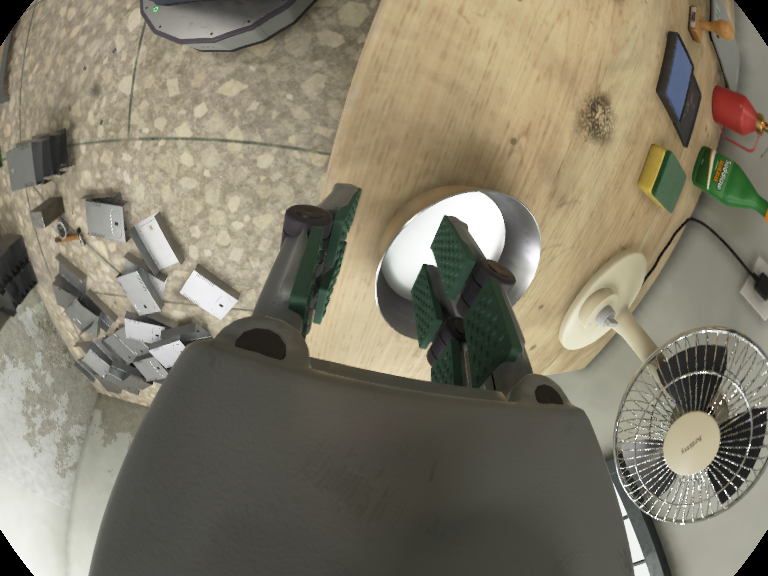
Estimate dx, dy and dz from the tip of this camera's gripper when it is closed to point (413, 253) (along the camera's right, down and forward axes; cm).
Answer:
(2.2, -1.5, 9.4)

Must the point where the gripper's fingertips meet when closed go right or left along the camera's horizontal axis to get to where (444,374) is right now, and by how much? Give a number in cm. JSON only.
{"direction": "right", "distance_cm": 2.0}

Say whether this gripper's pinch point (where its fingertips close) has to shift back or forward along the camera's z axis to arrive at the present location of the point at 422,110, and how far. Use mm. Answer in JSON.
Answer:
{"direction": "forward", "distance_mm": 25}

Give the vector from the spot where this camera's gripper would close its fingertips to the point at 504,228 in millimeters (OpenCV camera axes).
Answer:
(103, -39, 90)

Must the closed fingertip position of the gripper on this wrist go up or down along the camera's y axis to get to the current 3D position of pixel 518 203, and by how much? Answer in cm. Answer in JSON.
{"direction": "up", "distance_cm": 4.4}

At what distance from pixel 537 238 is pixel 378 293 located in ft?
0.42

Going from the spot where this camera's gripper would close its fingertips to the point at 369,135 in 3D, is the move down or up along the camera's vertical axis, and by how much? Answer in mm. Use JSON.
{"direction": "up", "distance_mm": 86}

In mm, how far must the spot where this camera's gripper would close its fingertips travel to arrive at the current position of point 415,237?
92

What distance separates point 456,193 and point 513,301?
0.12 metres

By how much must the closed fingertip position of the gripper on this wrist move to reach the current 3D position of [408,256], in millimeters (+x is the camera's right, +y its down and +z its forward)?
(18, -13, 95)

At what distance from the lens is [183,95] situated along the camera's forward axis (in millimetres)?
645

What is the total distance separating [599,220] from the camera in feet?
0.80

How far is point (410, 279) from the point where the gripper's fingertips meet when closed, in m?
0.11

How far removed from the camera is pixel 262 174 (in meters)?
0.94

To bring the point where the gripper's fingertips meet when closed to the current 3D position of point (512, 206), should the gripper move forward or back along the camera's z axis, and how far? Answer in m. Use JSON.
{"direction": "forward", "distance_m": 0.051}

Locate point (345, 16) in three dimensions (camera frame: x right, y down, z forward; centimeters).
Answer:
(-13.6, -95.6, 61.6)

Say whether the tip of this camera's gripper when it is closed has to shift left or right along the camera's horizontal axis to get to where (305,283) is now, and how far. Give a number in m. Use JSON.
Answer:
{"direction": "left", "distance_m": 0.019}

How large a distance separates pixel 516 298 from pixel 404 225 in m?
0.13

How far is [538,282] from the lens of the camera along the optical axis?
282mm

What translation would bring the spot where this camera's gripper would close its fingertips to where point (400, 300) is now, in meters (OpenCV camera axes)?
(0.012, 0.024, 0.110)
